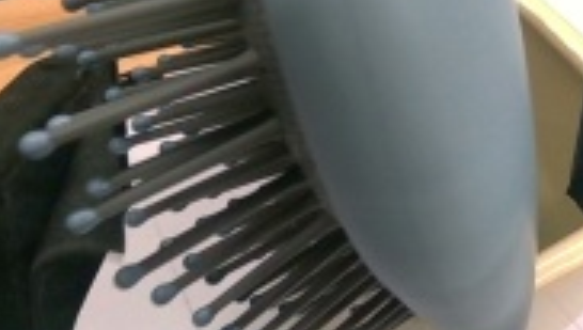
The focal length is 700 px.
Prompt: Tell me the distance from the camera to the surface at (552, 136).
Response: About 19.1 cm from the camera.

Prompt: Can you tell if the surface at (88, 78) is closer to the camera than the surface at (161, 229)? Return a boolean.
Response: True

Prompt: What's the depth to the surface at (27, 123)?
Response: It's about 8.4 cm away.

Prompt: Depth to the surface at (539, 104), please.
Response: Close to 19.1 cm.

